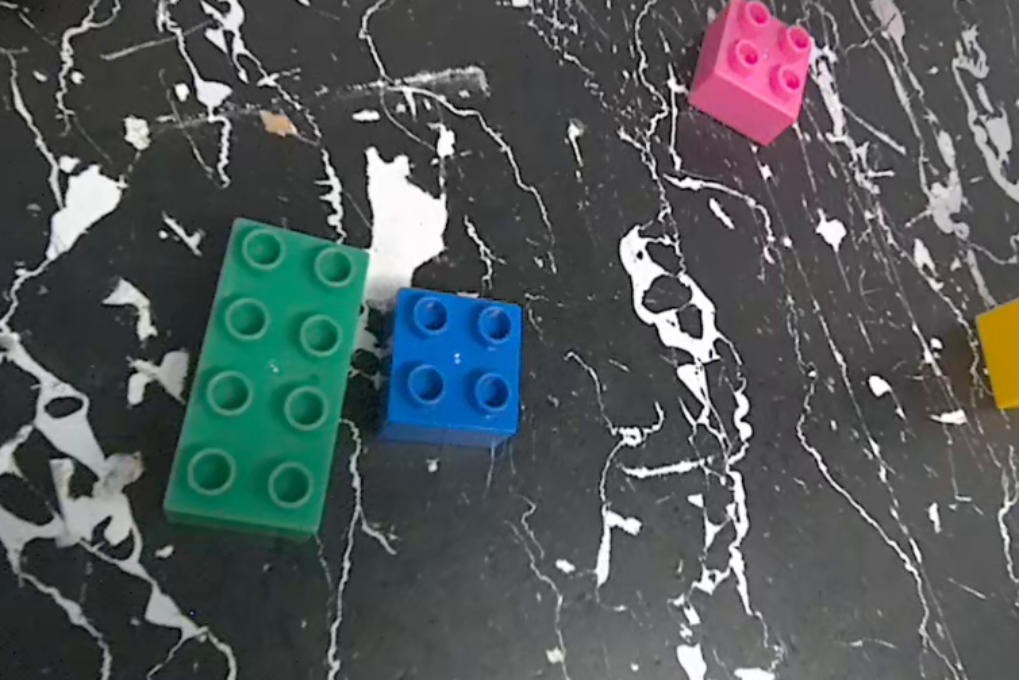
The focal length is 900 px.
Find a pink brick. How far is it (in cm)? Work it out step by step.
Location: (753, 69)
Endpoints: (724, 124), (781, 21)
Span in pixels = sqrt((781 - 724)^2 + (124 - 21)^2) = 118 px
True span: about 3.7 cm
Depth = focal length * true span / span in pixels = 900 * 3.7 / 118 = 28.2 cm
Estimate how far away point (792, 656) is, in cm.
25.5
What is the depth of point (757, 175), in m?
0.300
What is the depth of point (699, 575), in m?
0.250
